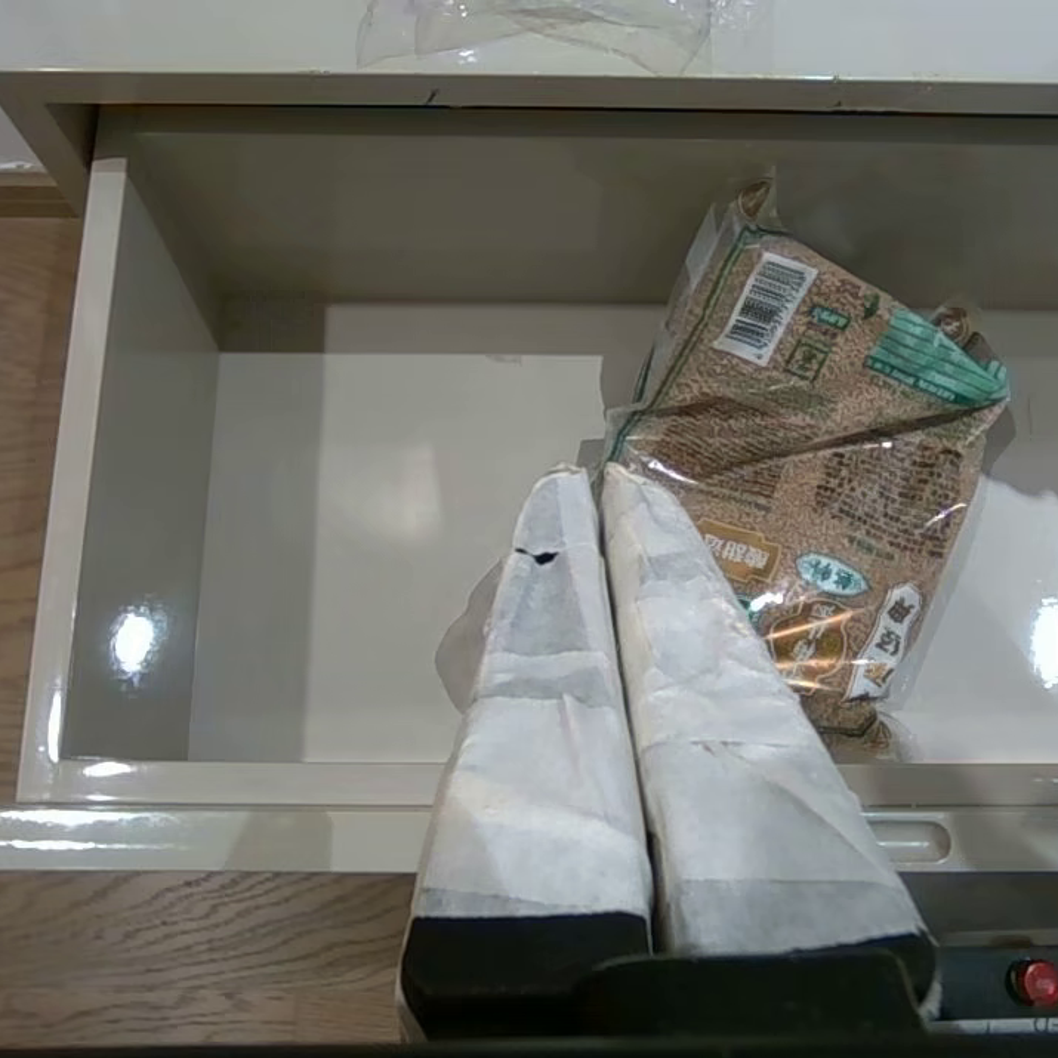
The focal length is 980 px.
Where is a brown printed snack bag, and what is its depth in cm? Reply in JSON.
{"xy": [821, 397], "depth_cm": 50.3}
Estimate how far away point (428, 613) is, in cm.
53.2
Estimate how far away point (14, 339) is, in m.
1.02
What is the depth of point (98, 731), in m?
0.41
